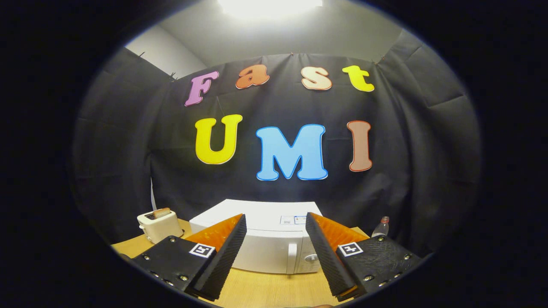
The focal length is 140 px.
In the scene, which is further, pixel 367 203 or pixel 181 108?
pixel 181 108

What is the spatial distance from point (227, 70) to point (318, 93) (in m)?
0.706

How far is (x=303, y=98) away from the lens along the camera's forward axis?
68.9 centimetres

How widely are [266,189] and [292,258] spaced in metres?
0.421

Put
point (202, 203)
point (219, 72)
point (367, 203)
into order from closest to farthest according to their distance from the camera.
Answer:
point (367, 203)
point (202, 203)
point (219, 72)

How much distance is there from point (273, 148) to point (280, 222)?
405 millimetres

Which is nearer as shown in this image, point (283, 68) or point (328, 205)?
point (328, 205)

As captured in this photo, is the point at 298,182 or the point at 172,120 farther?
the point at 172,120

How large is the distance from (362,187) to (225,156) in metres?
0.749

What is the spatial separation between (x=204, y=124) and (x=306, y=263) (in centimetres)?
90.3

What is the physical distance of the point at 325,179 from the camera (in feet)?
2.096

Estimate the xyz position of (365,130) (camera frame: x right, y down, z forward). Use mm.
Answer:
(468, -178, 631)

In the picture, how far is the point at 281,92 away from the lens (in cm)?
70.8

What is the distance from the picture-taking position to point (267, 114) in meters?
0.700

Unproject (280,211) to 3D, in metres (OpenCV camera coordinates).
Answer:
(0.007, 0.213, 0.474)

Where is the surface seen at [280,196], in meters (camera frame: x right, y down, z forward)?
(0.008, 0.204, 0.656)

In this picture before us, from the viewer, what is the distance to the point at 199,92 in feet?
2.586

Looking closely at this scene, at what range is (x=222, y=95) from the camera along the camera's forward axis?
76.3cm

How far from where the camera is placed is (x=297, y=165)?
65.4cm

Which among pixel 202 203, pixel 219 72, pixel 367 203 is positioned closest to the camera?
pixel 367 203

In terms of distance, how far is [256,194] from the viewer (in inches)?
26.39

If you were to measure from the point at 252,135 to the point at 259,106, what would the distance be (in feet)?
0.645

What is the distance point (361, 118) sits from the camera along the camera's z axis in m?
0.639
